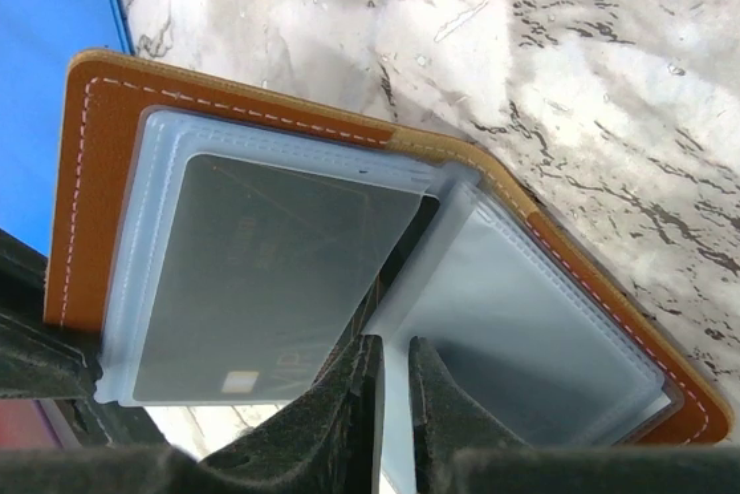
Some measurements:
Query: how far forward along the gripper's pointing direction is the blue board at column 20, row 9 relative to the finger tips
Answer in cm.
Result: 19.1 centimeters
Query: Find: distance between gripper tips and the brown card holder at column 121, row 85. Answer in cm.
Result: 8.6 centimeters
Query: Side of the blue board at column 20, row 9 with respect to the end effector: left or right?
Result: left
